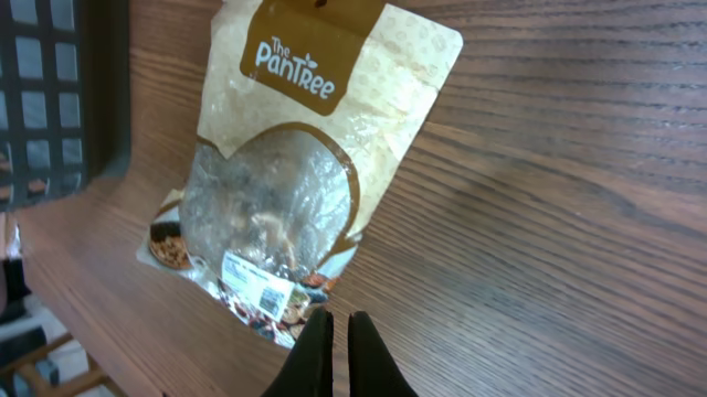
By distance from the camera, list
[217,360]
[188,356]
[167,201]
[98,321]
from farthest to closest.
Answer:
[98,321] > [188,356] > [217,360] > [167,201]

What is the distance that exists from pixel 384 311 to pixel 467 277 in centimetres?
5.9

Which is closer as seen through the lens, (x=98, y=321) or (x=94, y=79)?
(x=94, y=79)

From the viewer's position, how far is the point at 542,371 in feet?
0.579

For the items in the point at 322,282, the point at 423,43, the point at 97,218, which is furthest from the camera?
the point at 97,218

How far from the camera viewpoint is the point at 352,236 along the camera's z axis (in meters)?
0.217

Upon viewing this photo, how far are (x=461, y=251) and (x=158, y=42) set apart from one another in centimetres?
28.4

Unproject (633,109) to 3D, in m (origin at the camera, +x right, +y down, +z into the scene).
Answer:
(0.112, -0.034, 0.140)

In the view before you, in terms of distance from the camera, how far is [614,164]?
146mm

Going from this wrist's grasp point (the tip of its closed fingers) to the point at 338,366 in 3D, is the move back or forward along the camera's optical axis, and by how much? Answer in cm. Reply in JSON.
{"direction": "back", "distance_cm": 3.2}

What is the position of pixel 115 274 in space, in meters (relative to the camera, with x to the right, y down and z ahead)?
(-0.272, 0.089, 0.411)

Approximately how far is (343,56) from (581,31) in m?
0.107

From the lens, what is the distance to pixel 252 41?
206mm

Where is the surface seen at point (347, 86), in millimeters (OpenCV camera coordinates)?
(-2, -58, 188)

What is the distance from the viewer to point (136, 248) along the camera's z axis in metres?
0.374

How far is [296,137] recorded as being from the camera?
0.206 metres

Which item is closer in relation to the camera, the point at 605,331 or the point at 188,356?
the point at 605,331

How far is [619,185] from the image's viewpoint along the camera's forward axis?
0.481 feet

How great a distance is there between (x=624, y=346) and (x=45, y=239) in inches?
26.30

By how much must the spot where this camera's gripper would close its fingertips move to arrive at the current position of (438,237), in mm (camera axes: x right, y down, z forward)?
(47, -13, 98)

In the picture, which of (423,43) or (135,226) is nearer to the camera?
(423,43)

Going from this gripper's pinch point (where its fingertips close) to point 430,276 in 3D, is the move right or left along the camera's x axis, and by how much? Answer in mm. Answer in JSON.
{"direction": "right", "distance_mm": 45}

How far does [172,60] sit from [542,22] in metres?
0.264

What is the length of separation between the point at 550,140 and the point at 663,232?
2.20 inches

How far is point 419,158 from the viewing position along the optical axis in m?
0.191

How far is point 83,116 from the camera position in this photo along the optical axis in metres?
0.289

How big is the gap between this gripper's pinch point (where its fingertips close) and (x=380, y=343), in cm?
2.5
